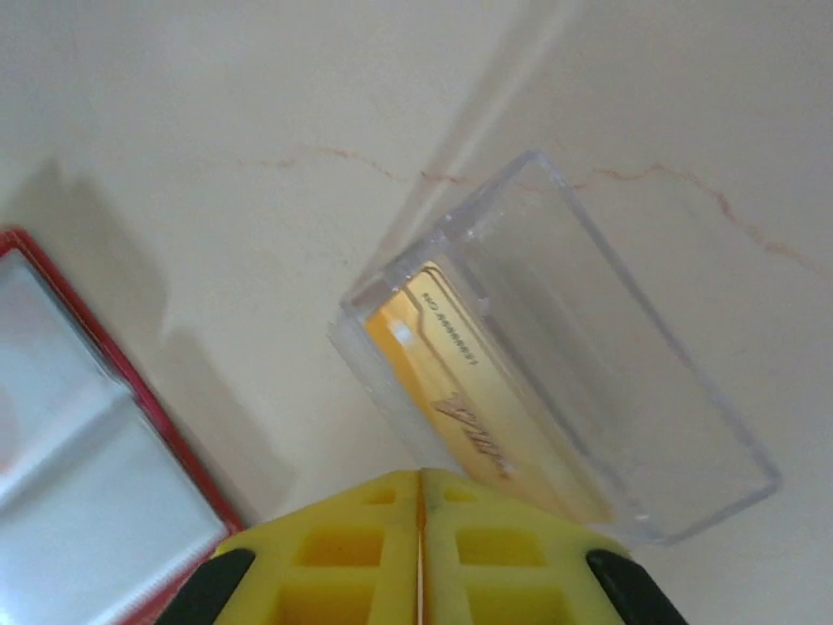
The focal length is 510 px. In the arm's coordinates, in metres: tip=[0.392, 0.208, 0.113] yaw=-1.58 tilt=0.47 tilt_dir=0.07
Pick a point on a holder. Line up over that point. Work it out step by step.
Holder: at (78, 456)
Spot straight below the gripper: (427, 418)
Gap right in the picture ≈ -0.131 m
Gap up in the picture ≈ -0.021 m
Picture right, in the arm's axes = (cos(yaw), sin(yaw)) = (cos(-1.58), sin(-1.58)) = (-0.009, -1.000)
Picture up, in the arm's axes = (-sin(yaw), cos(yaw)) = (1.000, -0.009)
Move = gap right × picture right + gap up × picture up = -0.131 × (-0.009, -1.000) + (-0.021) × (1.000, -0.009) = (-0.020, 0.131) m
Goal = tip + move = (0.392, 0.208) + (-0.020, 0.131) = (0.372, 0.339) m
Distance to move = √((-0.020)² + 0.131²) = 0.133 m
Lined up to begin with (within 0.02 m)? 0.133 ≥ 0.02, so no
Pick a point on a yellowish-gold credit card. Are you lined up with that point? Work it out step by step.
Yellowish-gold credit card: at (456, 378)
Spot straight below the gripper: (427, 418)
Gap right in the picture ≈ 0.009 m
Gap up in the picture ≈ 0.014 m
Picture right, in the arm's axes = (cos(yaw), sin(yaw)) = (cos(-1.58), sin(-1.58)) = (-0.009, -1.000)
Picture up, in the arm's axes = (-sin(yaw), cos(yaw)) = (1.000, -0.009)
Move = gap right × picture right + gap up × picture up = 0.009 × (-0.009, -1.000) + 0.014 × (1.000, -0.009) = (0.014, -0.009) m
Goal = tip + move = (0.392, 0.208) + (0.014, -0.009) = (0.406, 0.199) m
Distance to move = √(0.014² + (-0.009)²) = 0.017 m
Lined up (within 0.02 m)? 0.017 < 0.02, so yes
